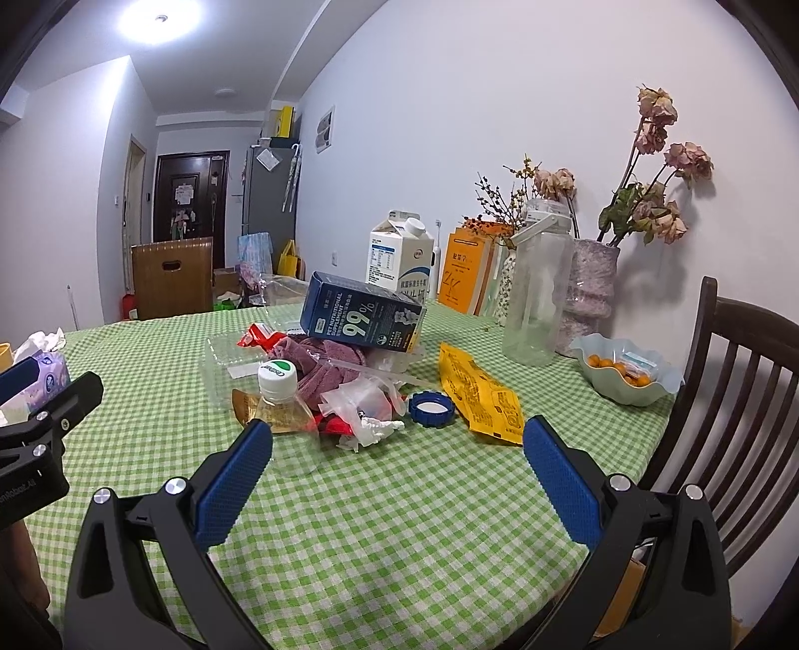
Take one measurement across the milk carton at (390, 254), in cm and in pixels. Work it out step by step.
True size ≈ 9.5 cm
Endpoints: (369, 251), (431, 260)
Size in pixels = √((431 − 369)² + (260 − 251)²) = 63 px
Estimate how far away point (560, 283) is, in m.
0.471
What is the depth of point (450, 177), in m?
0.989
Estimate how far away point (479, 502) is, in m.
0.228
